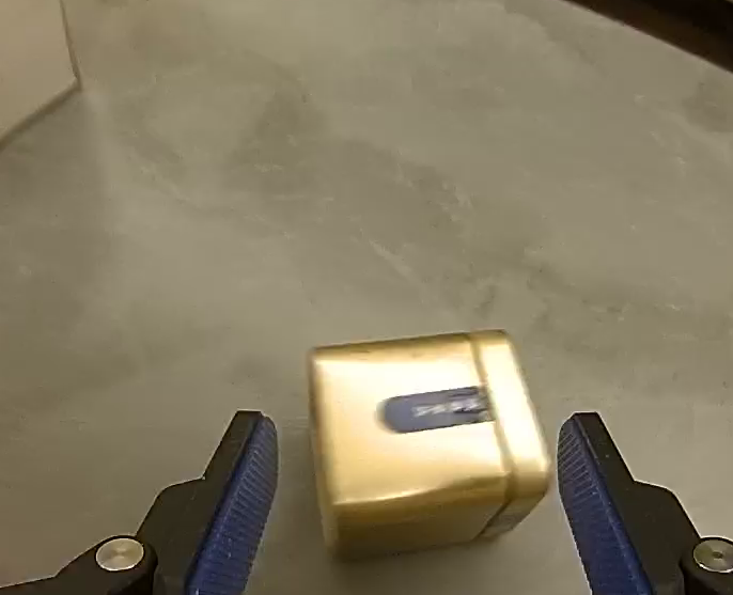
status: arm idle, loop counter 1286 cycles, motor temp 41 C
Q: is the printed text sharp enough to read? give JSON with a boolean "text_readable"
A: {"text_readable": false}
Q: For pixel (487, 124) and the gold tin located at (429, 444), whose distance to the camera is larger?
A: Pixel (487, 124).
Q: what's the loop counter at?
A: 1286 cycles
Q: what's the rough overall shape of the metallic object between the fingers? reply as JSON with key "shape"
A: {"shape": "rounded box"}
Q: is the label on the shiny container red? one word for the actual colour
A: Blue
Q: Which lies at the greater depth: pixel (65, 314) or pixel (407, 457)?
A: Pixel (65, 314).
